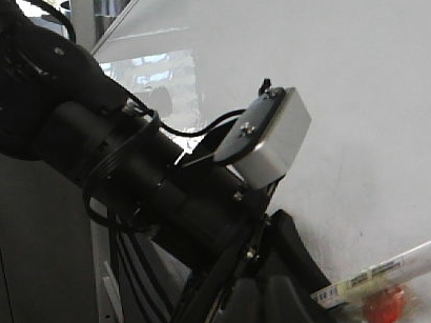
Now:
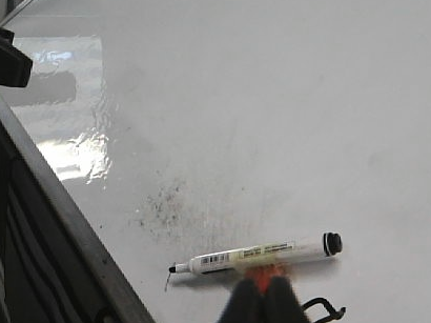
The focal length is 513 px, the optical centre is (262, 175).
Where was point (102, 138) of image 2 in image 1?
hidden
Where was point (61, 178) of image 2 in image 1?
hidden
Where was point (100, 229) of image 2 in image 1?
hidden
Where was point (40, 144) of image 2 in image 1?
hidden
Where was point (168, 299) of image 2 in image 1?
out of view
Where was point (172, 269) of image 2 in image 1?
out of view
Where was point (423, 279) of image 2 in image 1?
out of view
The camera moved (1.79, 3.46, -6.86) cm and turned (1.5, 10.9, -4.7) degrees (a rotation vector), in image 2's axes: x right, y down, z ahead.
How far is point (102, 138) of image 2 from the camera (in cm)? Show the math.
Match in image 1: hidden, so can't triangulate
Depth ≈ 56.8 cm
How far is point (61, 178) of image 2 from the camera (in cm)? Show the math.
Match in image 1: hidden, so can't triangulate
Depth ≈ 56.1 cm
